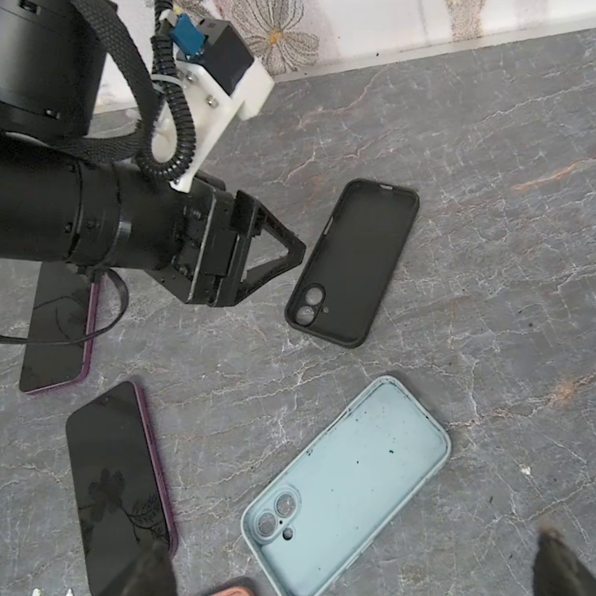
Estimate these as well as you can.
Q1. Tapping the purple-edged phone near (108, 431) on its left edge sends it which way, toward the centre or away from the centre of the image?
A1. toward the centre

Q2. With the camera turning leftward, would whatever is at the centre of the current view leave the shot later or earlier than the purple-edged phone?
A2. earlier

